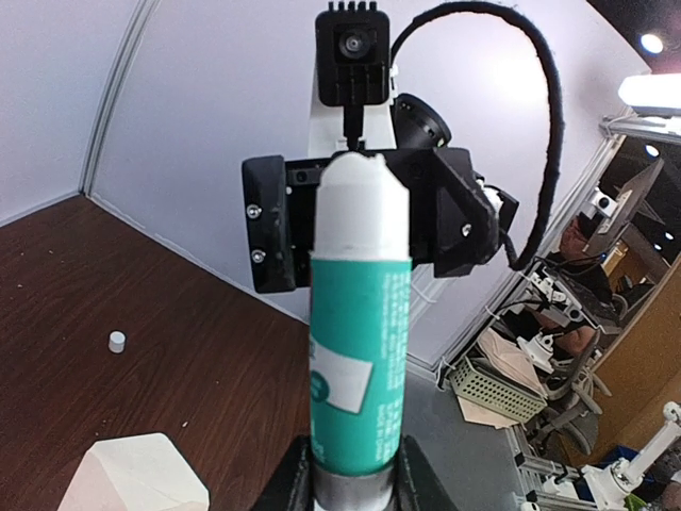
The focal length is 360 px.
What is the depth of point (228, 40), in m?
0.599
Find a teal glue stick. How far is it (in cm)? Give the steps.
Location: (360, 254)
Edge pixels: (312, 314), (408, 315)
Size in the image = sqrt((408 - 312)**2 + (315 - 314)**2) = 96 px
True size ~ 2.1 cm
Depth = focal length * true size / size in the image = 360 * 2.1 / 96 = 7.9 cm
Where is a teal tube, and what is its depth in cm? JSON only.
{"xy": [360, 298], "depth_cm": 7.4}
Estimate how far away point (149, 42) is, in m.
0.600
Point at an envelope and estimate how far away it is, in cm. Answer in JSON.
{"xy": [133, 473], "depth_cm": 31.8}
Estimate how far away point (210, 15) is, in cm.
57.7
